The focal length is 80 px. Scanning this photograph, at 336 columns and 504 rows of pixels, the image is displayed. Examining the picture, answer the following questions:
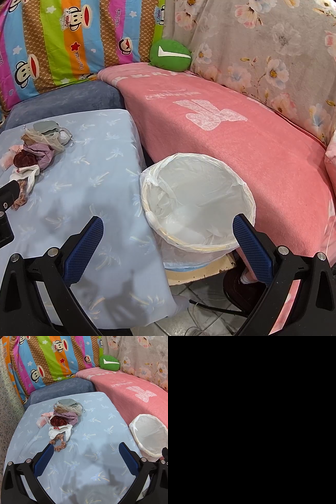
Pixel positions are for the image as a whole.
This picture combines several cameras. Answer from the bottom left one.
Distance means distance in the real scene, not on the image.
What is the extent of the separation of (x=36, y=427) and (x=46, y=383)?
771 mm

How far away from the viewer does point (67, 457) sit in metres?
0.262

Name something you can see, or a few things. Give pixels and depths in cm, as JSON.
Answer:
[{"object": "grey pouch", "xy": [66, 402], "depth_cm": 38.6}, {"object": "purple wrapper", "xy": [68, 415], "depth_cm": 32.9}, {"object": "peach dotted scrunchie", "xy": [60, 444], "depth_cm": 30.3}, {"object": "light blue cloth-covered table", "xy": [91, 452], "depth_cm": 26.7}, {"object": "striped cartoon pillow", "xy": [48, 359], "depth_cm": 67.6}, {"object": "white cloth", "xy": [60, 432], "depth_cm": 31.1}]

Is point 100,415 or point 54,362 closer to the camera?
point 100,415

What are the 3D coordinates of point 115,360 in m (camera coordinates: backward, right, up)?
(-0.960, 0.512, 0.982)

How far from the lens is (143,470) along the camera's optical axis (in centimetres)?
4.5

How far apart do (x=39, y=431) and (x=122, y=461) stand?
400 millimetres

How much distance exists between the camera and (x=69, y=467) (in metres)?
0.232

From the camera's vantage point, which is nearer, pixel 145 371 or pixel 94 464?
pixel 94 464

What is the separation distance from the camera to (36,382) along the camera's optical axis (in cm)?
79.9

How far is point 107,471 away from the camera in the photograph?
0.689ft

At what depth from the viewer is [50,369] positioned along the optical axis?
788mm

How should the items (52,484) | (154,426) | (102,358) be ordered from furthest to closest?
1. (102,358)
2. (154,426)
3. (52,484)

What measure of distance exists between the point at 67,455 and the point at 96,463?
10.9 centimetres

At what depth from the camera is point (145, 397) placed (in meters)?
0.424

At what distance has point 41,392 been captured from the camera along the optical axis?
30.15 inches

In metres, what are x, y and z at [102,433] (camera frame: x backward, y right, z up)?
(-0.319, 0.077, -0.057)

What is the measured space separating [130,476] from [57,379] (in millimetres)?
1188
